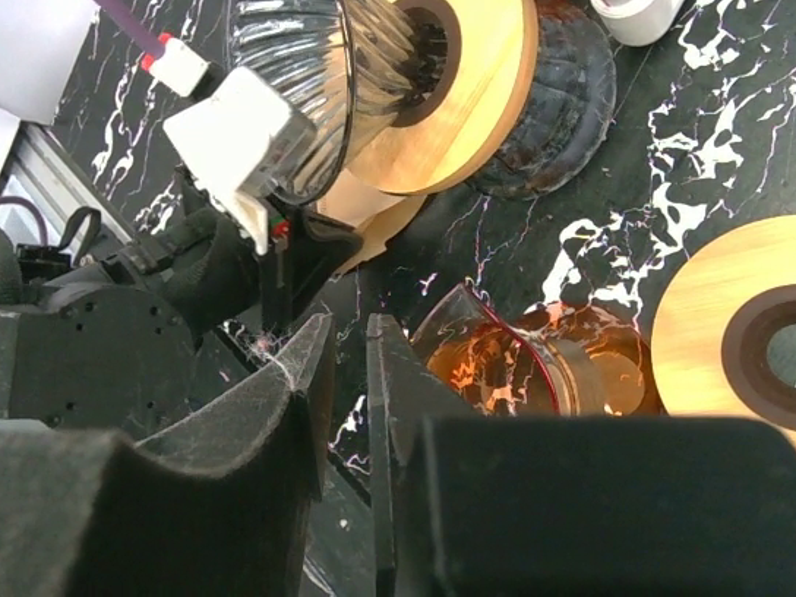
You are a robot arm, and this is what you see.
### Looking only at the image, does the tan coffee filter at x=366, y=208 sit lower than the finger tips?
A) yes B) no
B)

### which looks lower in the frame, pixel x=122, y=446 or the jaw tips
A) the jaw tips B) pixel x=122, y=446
B)

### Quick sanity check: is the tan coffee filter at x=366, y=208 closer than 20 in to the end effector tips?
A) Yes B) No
A)

